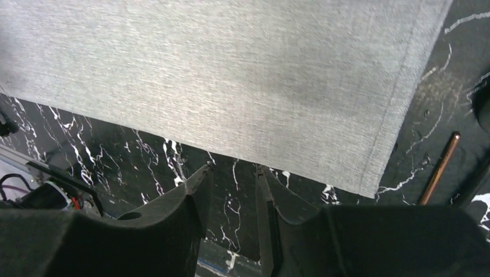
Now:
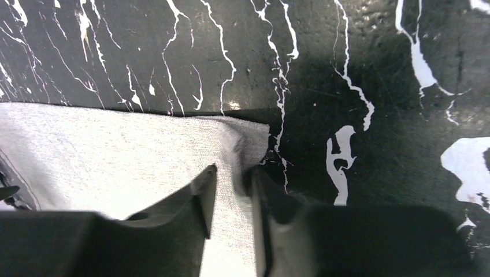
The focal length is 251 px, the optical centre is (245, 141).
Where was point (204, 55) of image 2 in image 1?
out of view
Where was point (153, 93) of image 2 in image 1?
out of view
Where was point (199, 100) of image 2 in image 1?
out of view
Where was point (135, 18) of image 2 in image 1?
out of view
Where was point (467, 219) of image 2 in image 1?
out of view
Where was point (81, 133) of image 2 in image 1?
out of view
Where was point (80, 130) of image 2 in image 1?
out of view
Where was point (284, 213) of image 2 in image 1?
on the gripper
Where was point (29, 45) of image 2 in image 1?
out of view
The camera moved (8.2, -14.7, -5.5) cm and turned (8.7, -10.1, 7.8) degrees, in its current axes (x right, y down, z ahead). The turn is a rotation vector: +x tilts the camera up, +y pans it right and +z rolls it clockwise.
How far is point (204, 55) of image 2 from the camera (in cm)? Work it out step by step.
In image 1: out of view, so can't triangulate
Depth by eye ≈ 13.1 cm
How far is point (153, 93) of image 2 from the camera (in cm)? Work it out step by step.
In image 1: out of view, so can't triangulate
Depth by eye ≈ 16.5 cm
